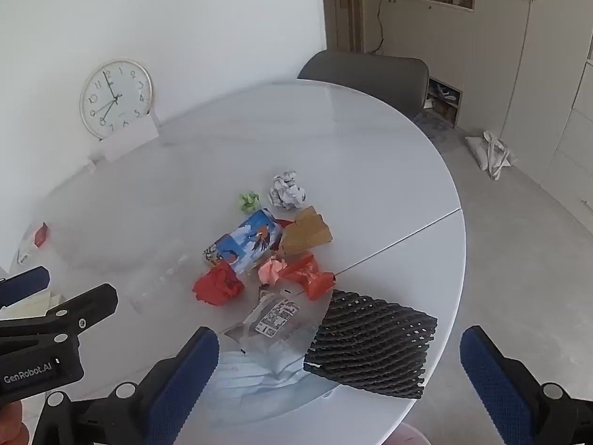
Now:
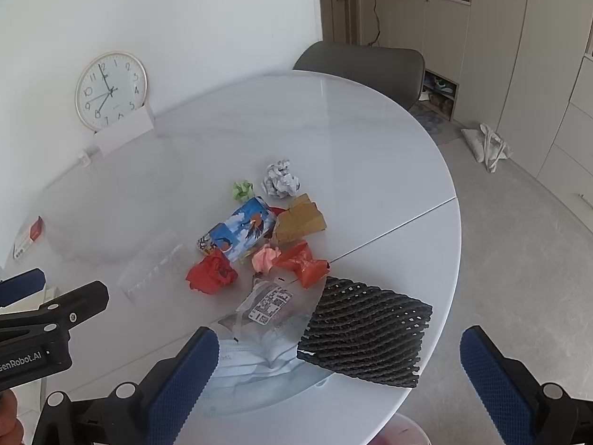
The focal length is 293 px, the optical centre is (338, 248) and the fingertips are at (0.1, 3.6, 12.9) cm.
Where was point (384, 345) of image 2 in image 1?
[390, 357]
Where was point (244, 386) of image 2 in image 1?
[251, 397]
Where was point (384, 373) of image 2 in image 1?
[390, 384]
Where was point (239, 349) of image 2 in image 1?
[246, 361]
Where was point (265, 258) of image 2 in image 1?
[271, 270]
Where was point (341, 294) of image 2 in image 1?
[347, 307]
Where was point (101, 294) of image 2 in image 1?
[110, 298]
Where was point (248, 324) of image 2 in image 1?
[255, 336]
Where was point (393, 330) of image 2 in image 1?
[399, 342]
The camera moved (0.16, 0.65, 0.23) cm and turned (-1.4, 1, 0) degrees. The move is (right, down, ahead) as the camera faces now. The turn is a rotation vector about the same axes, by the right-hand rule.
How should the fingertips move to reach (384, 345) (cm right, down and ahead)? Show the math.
Match in image 1: (390, 357)
Lens distortion: small
Corrected for the turn = (390, 357) rotated by (1.4, -1, 0) degrees = (384, 349)
Shift in y = 349 - 345 = 4 px, too small to triangulate
Estimated depth ≈ 29.0 cm
Right of the camera ≈ 4.7 cm
Down from the camera ≈ 10.1 cm
Offset = (right, down, depth) - fingertips = (4.7, 10.1, 29.0) - (0.1, 3.6, 12.9) = (4.6, 6.5, 16.1) cm
Is that point where the fingertips would close? no
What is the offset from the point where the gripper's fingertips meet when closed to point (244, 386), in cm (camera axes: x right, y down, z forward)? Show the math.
Match in image 1: (251, 397)
Lens distortion: too large to triangulate
Estimated depth ≈ 28.2 cm
Right of the camera ≈ -10.2 cm
Down from the camera ≈ 15.0 cm
Offset = (right, down, depth) - fingertips = (-10.2, 15.0, 28.2) - (0.1, 3.6, 12.9) = (-10.3, 11.4, 15.3) cm
Is that point where the fingertips would close? no
